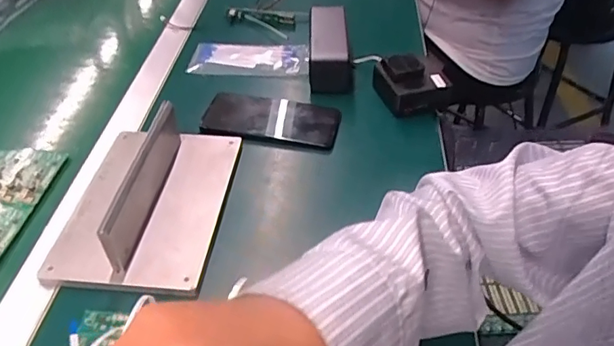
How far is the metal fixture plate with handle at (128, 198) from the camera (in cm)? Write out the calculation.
Endpoints: (169, 101), (74, 287)
Physical span ≈ 19.6 cm
Span in pixels = √((169 − 74)² + (287 − 101)²) = 209 px
Focal length ≈ 510 px
Depth = focal length × physical span / span in pixels = 510 × 19.6 / 209 = 47.8 cm
